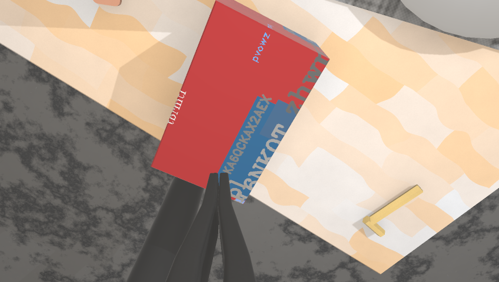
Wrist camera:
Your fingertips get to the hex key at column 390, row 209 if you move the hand fifteen centimetres to the right, ten centimetres down and nine centimetres forward.
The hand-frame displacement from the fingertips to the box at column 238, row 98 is one centimetre to the right, three centimetres up and six centimetres forward.
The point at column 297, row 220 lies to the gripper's right.
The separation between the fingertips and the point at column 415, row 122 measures nineteen centimetres.
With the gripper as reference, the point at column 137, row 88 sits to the left.
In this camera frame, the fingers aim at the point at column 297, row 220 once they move down.
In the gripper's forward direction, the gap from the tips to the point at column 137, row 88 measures twelve centimetres.
